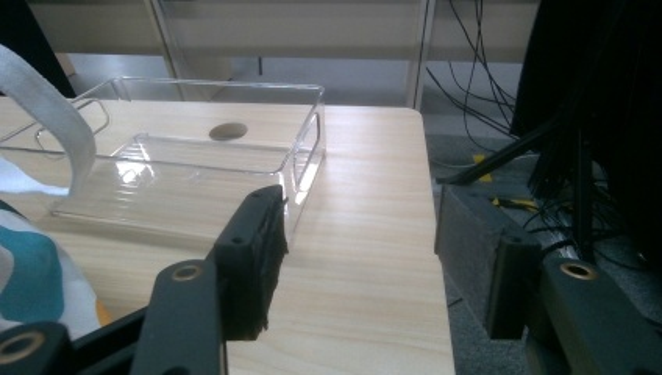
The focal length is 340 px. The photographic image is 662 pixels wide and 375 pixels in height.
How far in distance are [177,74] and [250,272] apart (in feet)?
6.040

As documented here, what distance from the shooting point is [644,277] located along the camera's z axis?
1.026 m

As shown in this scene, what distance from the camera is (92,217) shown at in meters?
0.327

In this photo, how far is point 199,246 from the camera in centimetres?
29.5

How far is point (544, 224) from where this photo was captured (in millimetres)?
1173

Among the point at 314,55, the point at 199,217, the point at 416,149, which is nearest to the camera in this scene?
the point at 199,217

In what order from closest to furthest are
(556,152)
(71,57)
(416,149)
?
(416,149)
(556,152)
(71,57)

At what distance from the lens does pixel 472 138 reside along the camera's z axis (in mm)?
1612

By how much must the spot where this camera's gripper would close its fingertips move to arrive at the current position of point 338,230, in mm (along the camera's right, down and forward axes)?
(-2, 31, 191)

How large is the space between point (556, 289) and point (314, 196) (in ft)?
0.946

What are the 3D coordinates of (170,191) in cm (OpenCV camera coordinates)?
(-16.7, 0.3, 35.4)

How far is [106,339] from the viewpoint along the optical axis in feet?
0.194

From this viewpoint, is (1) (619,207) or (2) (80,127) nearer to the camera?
(2) (80,127)

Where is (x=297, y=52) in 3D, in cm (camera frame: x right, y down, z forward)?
(-15.3, -62.2, 155.2)

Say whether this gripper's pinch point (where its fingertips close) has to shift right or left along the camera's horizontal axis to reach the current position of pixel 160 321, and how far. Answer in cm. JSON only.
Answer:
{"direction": "left", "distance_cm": 3.6}

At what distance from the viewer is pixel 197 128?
45.7cm

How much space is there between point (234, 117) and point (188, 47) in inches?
55.29

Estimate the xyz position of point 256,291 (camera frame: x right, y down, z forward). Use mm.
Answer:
(-16, 22, 73)

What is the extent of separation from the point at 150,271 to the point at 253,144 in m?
0.195

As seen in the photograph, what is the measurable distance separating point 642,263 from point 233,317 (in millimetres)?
1422

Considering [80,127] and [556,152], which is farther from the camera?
[556,152]

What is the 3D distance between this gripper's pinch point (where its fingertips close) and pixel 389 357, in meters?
0.149

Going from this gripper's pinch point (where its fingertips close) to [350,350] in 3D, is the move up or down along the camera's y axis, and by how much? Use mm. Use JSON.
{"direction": "down", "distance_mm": 99}

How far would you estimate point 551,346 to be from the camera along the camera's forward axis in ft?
0.203

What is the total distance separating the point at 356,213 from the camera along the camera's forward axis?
1.052ft

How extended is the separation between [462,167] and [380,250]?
4.180 ft

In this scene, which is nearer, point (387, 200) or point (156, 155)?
point (387, 200)
